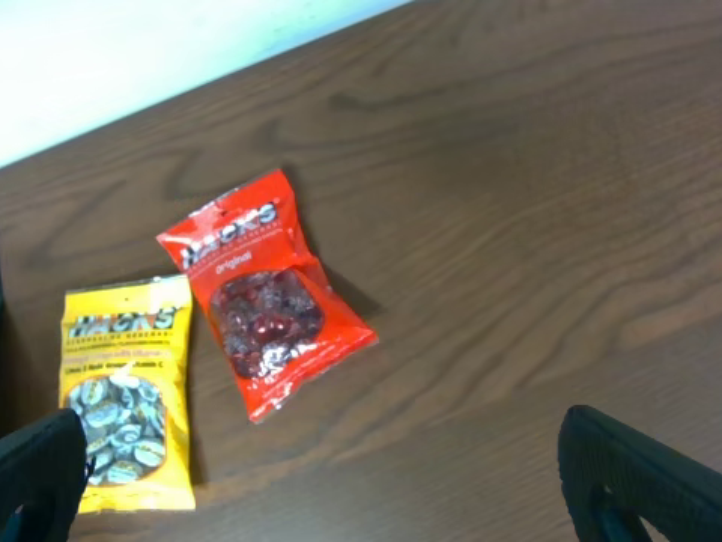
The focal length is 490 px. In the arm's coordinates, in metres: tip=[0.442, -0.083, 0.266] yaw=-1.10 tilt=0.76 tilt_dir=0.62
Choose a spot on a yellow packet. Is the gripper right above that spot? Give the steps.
Yellow packet: at (127, 321)
Where the gripper would land: (368, 434)
Offset right in the picture ≈ -0.184 m
Offset up in the picture ≈ 0.081 m
Picture right, in the arm's axes = (cos(yaw), sin(yaw)) = (cos(-1.10), sin(-1.10)) = (0.454, -0.891)
Picture up, in the arm's axes = (-sin(yaw), cos(yaw)) = (0.891, 0.454)
Move = offset right · picture right + offset up · picture up = -0.184 · (0.454, -0.891) + 0.081 · (0.891, 0.454) = (-0.011, 0.201) m
New position = tip + move = (0.442, -0.083) + (-0.011, 0.201) = (0.431, 0.118) m
Length of the move = √((-0.011)² + 0.201²) = 0.201 m
Lined up (within 0.02 m)? 0.201 ≥ 0.02, so no
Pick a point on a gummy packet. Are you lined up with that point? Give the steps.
Gummy packet: at (286, 328)
Where the gripper would land: (368, 434)
Offset right in the picture ≈ -0.055 m
Offset up in the picture ≈ 0.072 m
Picture right, in the arm's axes = (cos(yaw), sin(yaw)) = (cos(-1.10), sin(-1.10)) = (0.454, -0.891)
Picture up, in the arm's axes = (-sin(yaw), cos(yaw)) = (0.891, 0.454)
Move = offset right · picture right + offset up · picture up = -0.055 · (0.454, -0.891) + 0.072 · (0.891, 0.454) = (0.039, 0.082) m
New position = tip + move = (0.442, -0.083) + (0.039, 0.082) = (0.481, -0.001) m
Length of the move = √(0.039² + 0.082²) = 0.091 m
Lined up (within 0.02 m)? 0.091 ≥ 0.02, so no
